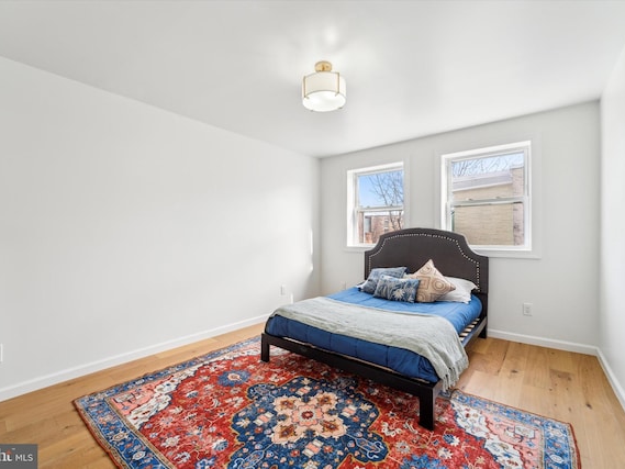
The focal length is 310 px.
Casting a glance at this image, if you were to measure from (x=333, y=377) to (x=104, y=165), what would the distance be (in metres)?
2.73

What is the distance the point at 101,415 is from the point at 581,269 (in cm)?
425

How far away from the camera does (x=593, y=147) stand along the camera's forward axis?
296cm

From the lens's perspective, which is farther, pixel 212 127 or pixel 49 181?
pixel 212 127

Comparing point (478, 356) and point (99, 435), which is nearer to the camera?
point (99, 435)

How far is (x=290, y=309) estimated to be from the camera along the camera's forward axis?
2826 mm

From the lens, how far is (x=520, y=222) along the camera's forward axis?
3.46 metres

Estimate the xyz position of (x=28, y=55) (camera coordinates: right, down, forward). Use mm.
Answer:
(-2064, -1298, 2227)

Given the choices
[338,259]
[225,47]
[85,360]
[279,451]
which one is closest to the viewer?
[279,451]

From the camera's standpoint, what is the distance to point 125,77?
253 centimetres

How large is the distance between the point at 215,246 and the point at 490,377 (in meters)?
3.02

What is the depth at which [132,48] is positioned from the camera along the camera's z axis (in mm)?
2154

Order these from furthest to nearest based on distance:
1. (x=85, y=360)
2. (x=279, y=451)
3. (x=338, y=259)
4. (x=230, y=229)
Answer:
1. (x=338, y=259)
2. (x=230, y=229)
3. (x=85, y=360)
4. (x=279, y=451)

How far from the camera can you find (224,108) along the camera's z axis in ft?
10.2

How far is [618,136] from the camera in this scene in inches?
90.2

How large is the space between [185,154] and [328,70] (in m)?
1.87

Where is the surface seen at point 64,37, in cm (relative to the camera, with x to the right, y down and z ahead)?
(-165, -131, 204)

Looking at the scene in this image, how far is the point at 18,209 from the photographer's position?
2312 millimetres

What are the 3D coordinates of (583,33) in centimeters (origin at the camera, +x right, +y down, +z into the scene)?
(174, -129, 197)

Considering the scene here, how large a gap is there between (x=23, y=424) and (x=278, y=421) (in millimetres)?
1613

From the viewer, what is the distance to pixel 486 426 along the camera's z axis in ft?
6.17

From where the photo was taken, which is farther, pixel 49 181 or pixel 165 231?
pixel 165 231

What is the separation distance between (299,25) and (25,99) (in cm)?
217
